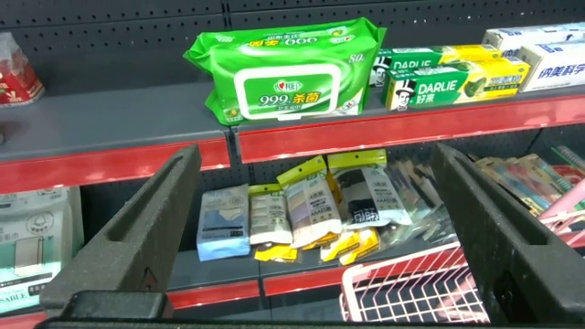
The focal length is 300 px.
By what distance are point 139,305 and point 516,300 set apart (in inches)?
3.55

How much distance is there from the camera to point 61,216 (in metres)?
0.673

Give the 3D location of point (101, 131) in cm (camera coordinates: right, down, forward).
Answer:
(-24.7, -4.2, 38.6)

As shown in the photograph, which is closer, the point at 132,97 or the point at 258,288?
the point at 132,97

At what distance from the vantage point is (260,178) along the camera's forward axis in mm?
823

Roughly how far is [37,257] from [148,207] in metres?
0.758

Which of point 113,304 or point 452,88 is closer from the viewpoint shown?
point 113,304

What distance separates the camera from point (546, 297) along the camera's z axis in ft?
0.221

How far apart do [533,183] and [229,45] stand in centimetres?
91.8

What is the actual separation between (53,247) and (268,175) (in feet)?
1.656

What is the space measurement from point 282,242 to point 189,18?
1.679ft

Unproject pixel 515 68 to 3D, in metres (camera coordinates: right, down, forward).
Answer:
(0.305, -0.131, 0.411)

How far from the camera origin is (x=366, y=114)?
401 millimetres

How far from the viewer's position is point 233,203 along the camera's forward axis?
753 millimetres

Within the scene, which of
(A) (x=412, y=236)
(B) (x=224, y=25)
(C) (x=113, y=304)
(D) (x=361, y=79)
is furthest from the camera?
(A) (x=412, y=236)

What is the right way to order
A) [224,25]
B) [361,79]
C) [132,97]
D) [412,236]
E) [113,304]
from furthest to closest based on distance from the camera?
[412,236], [224,25], [132,97], [361,79], [113,304]

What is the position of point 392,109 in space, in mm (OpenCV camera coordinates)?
(134, -73, 405)

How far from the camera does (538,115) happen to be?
0.436 metres

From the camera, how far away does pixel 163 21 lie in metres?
0.551

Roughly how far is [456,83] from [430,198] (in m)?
0.466

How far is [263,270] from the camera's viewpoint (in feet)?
2.280

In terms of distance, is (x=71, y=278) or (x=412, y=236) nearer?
(x=71, y=278)

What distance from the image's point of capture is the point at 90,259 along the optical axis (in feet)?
0.242
